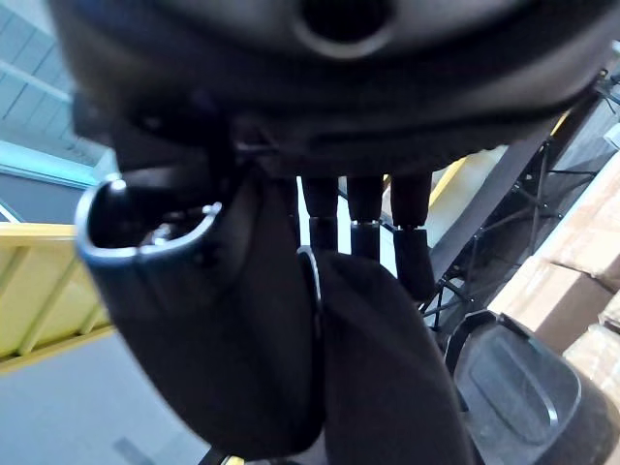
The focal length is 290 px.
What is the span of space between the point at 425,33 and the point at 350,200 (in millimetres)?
86

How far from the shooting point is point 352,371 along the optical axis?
0.06 metres

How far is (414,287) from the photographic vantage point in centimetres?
11.9

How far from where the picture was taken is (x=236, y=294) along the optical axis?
0.05 m

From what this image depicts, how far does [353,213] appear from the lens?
0.13m

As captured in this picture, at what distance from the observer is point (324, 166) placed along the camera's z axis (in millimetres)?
65

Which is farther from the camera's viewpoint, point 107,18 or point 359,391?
point 359,391

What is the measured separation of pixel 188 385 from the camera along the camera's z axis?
49 millimetres

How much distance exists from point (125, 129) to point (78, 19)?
1.5 cm

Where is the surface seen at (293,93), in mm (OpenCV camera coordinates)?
(-4, -23, 47)

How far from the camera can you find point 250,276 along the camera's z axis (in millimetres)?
48

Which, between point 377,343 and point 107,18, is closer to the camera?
point 107,18

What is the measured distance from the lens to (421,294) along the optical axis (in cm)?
11.9

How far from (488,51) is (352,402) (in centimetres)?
6.7

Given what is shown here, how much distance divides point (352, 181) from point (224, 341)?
0.09 meters

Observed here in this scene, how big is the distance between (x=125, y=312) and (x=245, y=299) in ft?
0.06

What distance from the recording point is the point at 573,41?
44mm

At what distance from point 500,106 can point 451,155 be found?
0.01 meters

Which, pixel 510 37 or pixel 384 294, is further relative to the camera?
pixel 384 294

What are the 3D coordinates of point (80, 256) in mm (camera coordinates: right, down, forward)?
(-35, 3, 42)

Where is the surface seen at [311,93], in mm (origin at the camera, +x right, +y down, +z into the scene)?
(-1, -23, 47)
